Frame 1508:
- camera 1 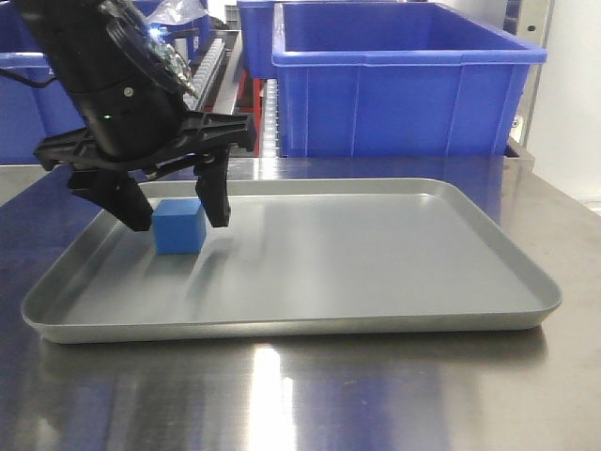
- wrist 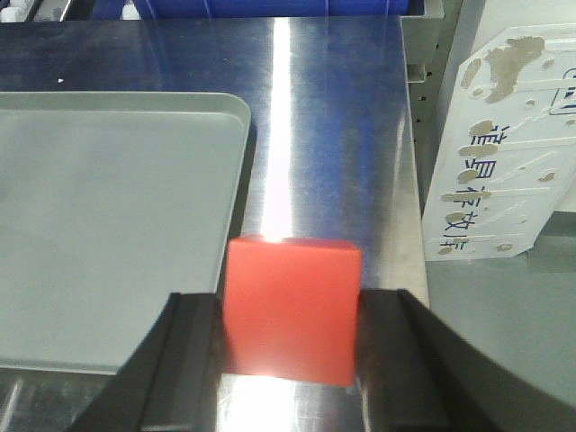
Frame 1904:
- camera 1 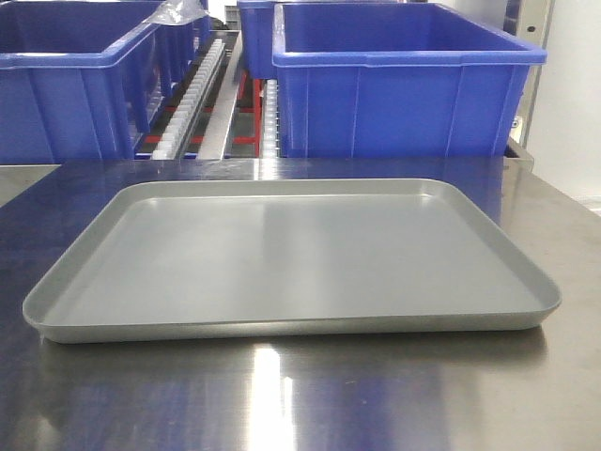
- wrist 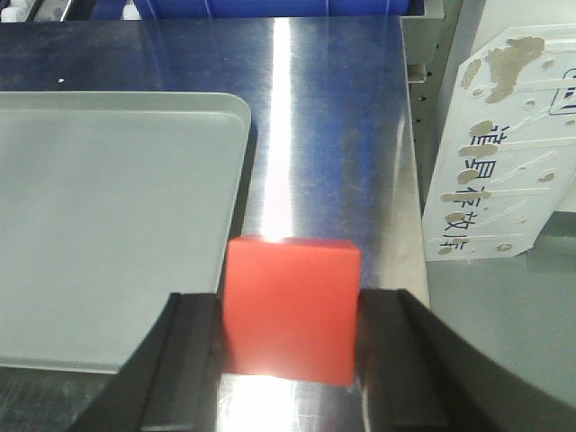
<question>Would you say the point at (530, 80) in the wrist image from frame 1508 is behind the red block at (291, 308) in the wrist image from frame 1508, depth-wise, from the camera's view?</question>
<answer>yes</answer>
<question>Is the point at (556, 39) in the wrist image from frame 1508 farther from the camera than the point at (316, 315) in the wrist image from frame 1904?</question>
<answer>yes</answer>
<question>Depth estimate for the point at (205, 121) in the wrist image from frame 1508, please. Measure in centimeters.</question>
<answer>40.1</answer>
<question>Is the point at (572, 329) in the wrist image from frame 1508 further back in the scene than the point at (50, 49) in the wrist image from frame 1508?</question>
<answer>yes</answer>
